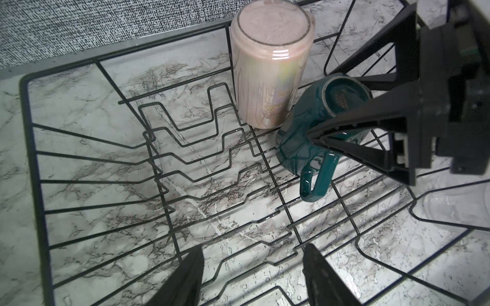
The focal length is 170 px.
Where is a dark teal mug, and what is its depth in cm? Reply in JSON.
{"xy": [335, 93], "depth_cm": 15.0}
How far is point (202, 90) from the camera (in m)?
0.290
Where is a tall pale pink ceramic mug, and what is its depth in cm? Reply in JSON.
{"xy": [273, 28], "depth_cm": 15.6}
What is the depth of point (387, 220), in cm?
26.0
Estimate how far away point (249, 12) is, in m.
0.158
